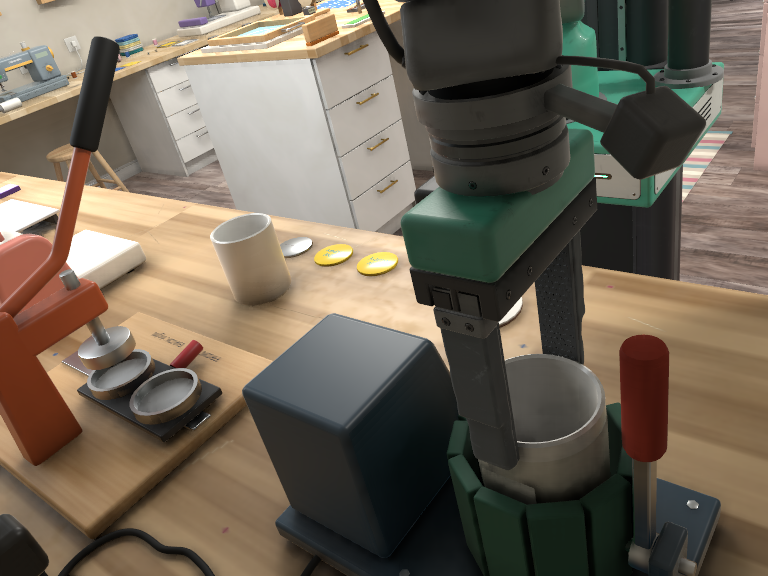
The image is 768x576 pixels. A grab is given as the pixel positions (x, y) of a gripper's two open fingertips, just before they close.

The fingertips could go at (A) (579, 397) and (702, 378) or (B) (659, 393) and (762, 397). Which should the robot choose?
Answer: A

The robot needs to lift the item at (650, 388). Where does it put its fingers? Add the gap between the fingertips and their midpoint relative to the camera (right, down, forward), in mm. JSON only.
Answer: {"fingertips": [[597, 392], [693, 398]], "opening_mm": 44, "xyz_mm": [128, 53, 316]}

